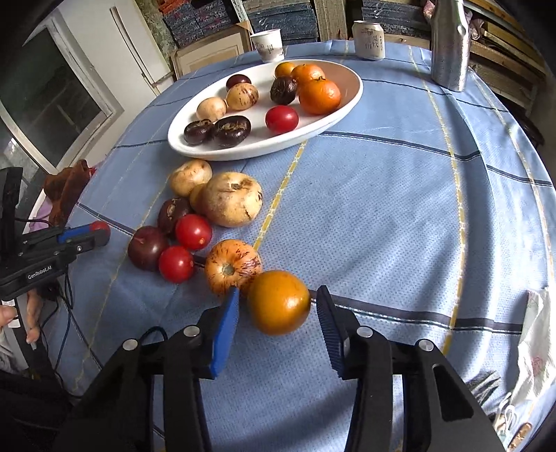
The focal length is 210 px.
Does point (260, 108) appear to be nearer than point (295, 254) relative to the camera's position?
No

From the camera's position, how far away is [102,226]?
6.70 inches

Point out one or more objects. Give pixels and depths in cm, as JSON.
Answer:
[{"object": "orange fruit", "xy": [279, 303], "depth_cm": 10.6}]

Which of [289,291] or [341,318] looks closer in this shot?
[341,318]

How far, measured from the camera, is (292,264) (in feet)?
0.49

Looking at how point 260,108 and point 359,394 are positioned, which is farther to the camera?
point 260,108

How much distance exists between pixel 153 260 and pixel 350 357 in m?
0.16

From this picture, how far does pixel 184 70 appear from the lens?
1.06 meters

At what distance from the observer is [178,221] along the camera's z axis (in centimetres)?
16.2

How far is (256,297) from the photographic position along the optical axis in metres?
0.11

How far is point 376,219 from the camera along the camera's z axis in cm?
14.8

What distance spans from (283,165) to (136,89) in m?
1.52

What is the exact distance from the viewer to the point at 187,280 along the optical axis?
0.15 m

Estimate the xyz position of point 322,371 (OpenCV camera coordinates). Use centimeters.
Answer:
(2.6, 8.2, 11.0)

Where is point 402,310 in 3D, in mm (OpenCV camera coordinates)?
(78, 46, 114)

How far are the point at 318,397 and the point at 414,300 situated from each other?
8.6 centimetres

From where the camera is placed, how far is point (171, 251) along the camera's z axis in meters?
0.15

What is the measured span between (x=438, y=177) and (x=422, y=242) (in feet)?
0.24
